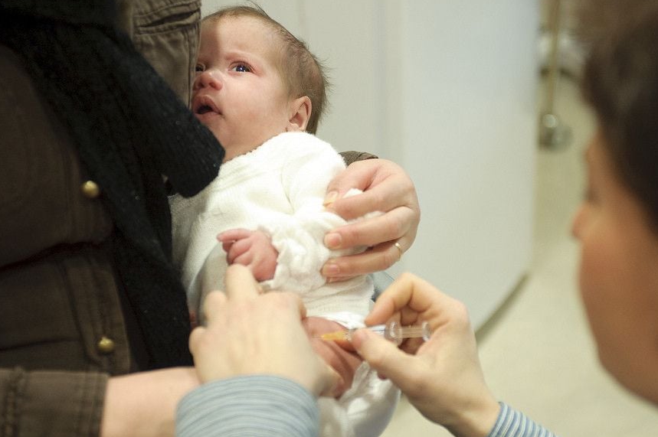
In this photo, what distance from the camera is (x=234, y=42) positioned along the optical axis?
43.8 inches

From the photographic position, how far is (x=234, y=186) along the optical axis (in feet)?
3.29

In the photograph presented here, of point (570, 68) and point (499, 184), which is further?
point (570, 68)

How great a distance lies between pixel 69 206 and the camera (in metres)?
0.74

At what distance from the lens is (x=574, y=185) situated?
2812mm

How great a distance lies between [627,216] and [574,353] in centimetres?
167

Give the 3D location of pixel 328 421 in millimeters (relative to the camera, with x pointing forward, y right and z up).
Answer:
(808, -1, -211)

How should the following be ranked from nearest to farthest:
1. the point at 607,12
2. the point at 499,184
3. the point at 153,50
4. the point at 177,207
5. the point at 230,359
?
1. the point at 607,12
2. the point at 230,359
3. the point at 153,50
4. the point at 177,207
5. the point at 499,184

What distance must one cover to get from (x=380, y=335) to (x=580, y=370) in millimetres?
1443

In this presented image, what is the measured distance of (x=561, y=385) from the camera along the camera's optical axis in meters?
2.04

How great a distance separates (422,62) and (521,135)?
2.02ft

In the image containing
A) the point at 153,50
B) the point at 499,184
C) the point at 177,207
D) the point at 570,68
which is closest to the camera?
the point at 153,50

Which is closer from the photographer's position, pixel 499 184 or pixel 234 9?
pixel 234 9

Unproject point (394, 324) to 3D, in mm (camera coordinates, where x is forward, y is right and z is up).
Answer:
(867, 72, -118)

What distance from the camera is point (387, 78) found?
5.25 ft

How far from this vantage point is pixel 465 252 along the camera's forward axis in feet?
6.55

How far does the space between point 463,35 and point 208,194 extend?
0.92 m

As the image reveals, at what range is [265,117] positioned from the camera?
3.58 feet

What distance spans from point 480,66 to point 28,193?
1304 mm

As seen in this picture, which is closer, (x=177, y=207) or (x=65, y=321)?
(x=65, y=321)

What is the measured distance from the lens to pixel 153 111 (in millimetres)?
746

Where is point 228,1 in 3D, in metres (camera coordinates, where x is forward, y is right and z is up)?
(1.55, -0.20, 0.43)

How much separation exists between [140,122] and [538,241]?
203 centimetres
